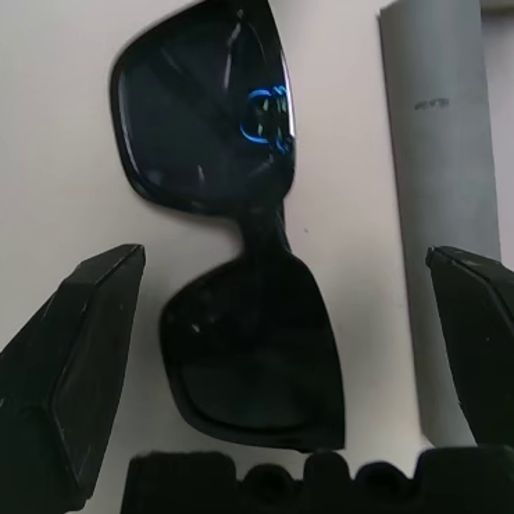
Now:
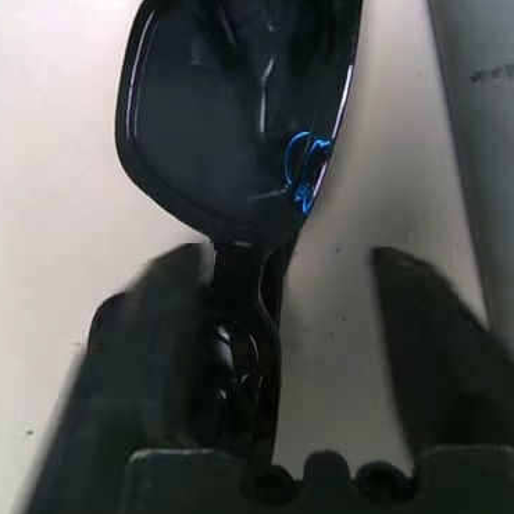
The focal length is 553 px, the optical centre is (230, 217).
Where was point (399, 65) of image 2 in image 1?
[361, 97]
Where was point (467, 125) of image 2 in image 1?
[404, 144]
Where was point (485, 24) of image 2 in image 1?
[424, 72]
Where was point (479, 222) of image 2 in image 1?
[407, 218]
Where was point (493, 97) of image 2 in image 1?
[427, 122]
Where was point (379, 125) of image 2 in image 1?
[345, 137]
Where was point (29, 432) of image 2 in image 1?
hidden
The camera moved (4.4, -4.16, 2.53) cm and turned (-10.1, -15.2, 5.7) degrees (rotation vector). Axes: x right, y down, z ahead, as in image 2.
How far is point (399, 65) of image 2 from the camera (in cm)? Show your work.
Match in image 1: (361, 97)
Lens distortion: small
With the camera's turn undone = (361, 97) rotated by (10.1, 15.2, -5.7) degrees = (524, -53)
Shift in x = 524 - 399 = 125 px
Pixels from centre = 524 - 230 = 294 px
Depth = (focal length * move right - pixels from centre * move ahead) / shift = (553 * 4.4 - 294 * 2.53) / 125 = (2433.2 - 743.82) / 125 = 1689.38 / 125 = 13.5 cm
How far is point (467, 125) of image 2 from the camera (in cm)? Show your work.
Match in image 1: (404, 144)
Lens distortion: small
With the camera's turn undone = (404, 144) rotated by (10.1, 15.2, -5.7) degrees = (582, -5)
Shift in y = -5 - 125 = -130 px
Pixels from centre = -5 - 217 = -222 px
Depth = (focal length * move down - pixels from centre * move ahead) / shift = (553 * (-4.16) - (-222) * 2.53) / (-130) = (-2300.48 - (-561.66)) / (-130) = -1738.82 / (-130) = 13.4 cm
